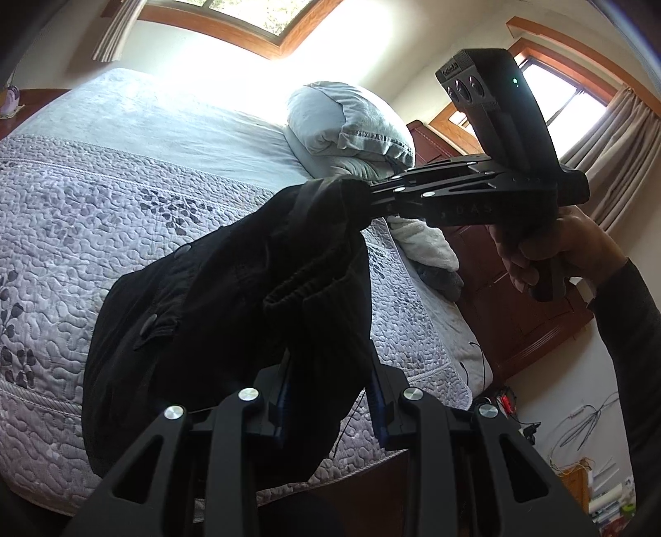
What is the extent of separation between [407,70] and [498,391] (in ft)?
7.927

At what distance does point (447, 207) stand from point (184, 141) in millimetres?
849

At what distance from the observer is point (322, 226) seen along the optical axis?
0.119m

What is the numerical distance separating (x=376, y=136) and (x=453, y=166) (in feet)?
2.921

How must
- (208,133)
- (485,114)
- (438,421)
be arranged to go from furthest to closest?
(208,133) > (485,114) > (438,421)

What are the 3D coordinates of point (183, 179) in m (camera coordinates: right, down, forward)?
(-0.366, -0.249, 0.521)

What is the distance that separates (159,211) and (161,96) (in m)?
0.812

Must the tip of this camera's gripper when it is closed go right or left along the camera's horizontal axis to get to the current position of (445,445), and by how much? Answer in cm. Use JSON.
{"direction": "right", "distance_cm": 3.1}

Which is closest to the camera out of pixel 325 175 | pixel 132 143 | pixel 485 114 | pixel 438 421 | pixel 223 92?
pixel 438 421

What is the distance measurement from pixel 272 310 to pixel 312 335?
0.057ft

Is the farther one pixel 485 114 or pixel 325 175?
pixel 325 175

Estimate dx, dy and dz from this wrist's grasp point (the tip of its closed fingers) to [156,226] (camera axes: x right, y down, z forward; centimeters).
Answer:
(-32.6, -13.4, 25.8)

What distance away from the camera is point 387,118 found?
35.18 inches

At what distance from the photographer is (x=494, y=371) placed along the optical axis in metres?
0.889

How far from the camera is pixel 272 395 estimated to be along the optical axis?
77 millimetres

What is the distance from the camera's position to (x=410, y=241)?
979mm

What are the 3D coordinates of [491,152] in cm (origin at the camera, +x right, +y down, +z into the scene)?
(11.3, -8.9, 13.4)

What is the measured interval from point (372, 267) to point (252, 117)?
1.012m

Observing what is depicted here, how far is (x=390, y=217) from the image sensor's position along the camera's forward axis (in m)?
1.047

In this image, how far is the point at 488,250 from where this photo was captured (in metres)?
1.044

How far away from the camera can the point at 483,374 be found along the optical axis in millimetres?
799

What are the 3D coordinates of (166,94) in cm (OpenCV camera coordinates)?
(-73.7, -83.2, 72.6)

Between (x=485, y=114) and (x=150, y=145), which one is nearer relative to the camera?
(x=485, y=114)

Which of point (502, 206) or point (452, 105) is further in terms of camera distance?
point (452, 105)

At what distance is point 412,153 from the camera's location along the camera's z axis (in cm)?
100.3

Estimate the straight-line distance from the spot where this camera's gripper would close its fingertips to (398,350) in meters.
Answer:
0.501

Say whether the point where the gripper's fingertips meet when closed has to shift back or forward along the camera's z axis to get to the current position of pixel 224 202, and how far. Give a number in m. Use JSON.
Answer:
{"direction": "forward", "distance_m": 0.436}
